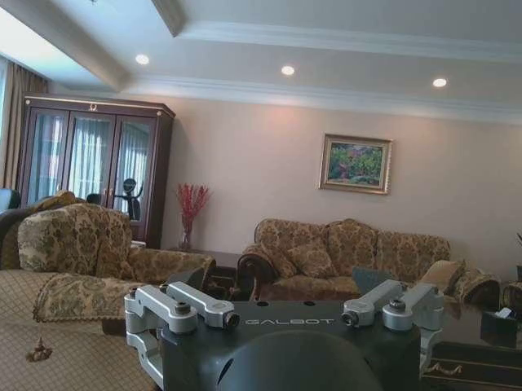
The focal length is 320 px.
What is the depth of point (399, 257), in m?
3.355
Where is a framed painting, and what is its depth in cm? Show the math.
Pixel: (356, 163)
Edges: (321, 161), (390, 167)
Apparent size = sqrt((390 - 321)**2 + (167 - 161)**2) = 69 px
Physical size ~ 79.8 cm
Depth = focal length * physical size / apparent size = 320 * 79.8 / 69 = 370.1 cm
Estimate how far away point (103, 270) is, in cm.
189.5
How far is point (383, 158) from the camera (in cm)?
372.9
